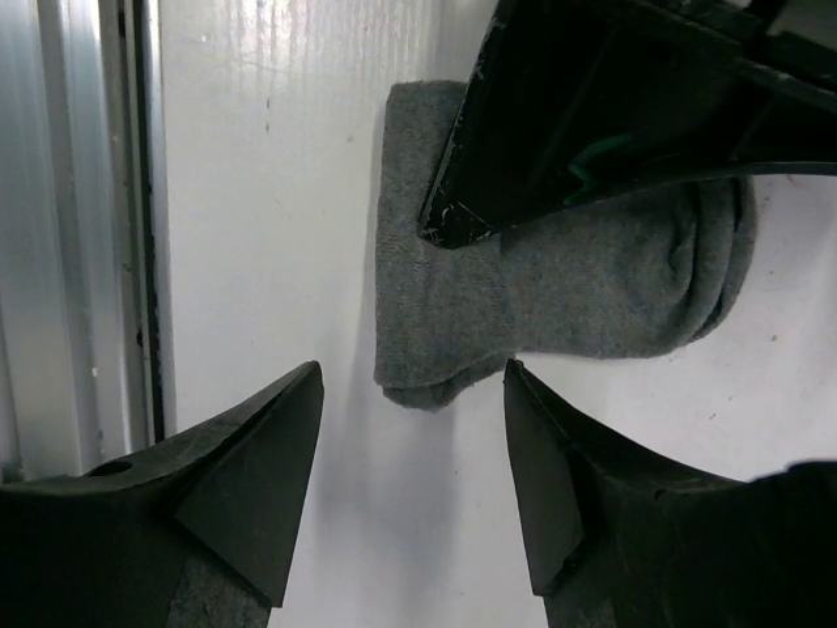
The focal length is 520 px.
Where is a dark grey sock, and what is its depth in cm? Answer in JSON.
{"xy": [576, 280], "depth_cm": 19.2}
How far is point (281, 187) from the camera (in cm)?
17.6
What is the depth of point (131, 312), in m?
0.18
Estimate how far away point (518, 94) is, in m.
0.12
